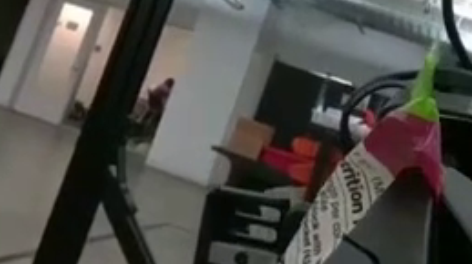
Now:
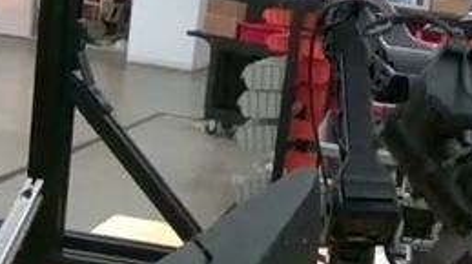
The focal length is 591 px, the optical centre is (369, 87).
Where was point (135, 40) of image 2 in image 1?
[158, 146]
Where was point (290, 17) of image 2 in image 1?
[317, 149]
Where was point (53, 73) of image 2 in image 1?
[90, 166]
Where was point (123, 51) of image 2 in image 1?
[143, 154]
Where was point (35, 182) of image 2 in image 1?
out of view
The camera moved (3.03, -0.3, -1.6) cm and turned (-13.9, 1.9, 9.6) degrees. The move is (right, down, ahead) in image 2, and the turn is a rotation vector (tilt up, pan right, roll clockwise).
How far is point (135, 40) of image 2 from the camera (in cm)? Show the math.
In image 1: (158, 146)
Lens distortion: small
Corrected for the turn = (158, 146) rotated by (13.9, -1.9, -9.6) degrees = (137, 39)
Disparity in x = 137 - 135 = 2 px, too small to triangulate
Depth by eye ~ 503.4 cm
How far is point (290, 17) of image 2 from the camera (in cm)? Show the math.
In image 1: (317, 149)
Lens distortion: small
Corrected for the turn = (317, 149) rotated by (13.9, -1.9, -9.6) degrees = (296, 15)
Disparity in x = 296 - 290 = 6 px, too small to triangulate
Depth by eye ~ 262.5 cm
